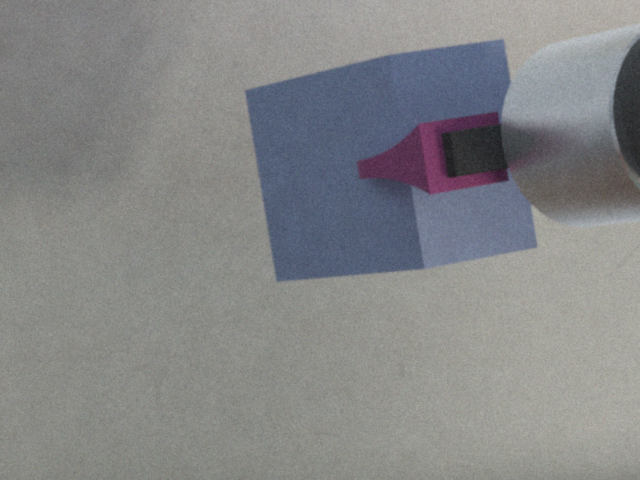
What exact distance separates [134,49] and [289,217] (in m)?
0.156

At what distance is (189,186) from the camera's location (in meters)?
1.097

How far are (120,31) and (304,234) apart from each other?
16.9cm

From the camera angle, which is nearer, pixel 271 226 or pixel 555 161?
pixel 555 161

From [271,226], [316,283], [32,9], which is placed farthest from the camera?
[316,283]

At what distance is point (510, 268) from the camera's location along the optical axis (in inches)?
45.47

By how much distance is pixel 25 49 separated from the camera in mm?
1037

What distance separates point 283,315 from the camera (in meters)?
1.156

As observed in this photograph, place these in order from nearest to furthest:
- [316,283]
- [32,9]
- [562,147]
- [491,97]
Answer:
[562,147], [491,97], [32,9], [316,283]

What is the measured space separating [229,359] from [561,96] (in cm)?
44.3

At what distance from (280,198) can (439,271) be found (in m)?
0.234

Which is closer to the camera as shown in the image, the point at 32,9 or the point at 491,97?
the point at 491,97

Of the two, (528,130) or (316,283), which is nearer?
(528,130)

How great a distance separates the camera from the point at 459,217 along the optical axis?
0.853 m

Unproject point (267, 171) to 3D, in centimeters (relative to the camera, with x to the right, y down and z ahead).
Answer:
(-2.1, -2.7, 93.6)

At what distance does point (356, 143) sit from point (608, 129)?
15.8 centimetres

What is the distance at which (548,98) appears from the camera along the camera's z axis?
0.762m

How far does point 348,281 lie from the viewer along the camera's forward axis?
1147mm

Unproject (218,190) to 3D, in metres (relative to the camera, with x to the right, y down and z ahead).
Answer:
(-0.047, -0.023, 1.101)

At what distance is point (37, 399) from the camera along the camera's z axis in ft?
3.839

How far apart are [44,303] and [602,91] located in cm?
45.7

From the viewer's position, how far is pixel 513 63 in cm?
107.6

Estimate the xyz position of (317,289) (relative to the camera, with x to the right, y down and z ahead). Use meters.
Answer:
(-0.001, 0.024, 1.148)
